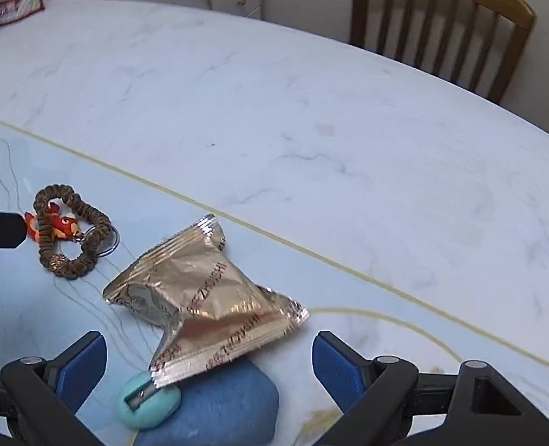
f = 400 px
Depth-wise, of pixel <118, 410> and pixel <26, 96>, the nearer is pixel <118, 410>.
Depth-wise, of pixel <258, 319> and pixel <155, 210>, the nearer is pixel <258, 319>.
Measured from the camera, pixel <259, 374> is 23.6 cm away.
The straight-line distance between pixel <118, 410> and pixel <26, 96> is 39.2 cm.
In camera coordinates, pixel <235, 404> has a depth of 22.4 cm.
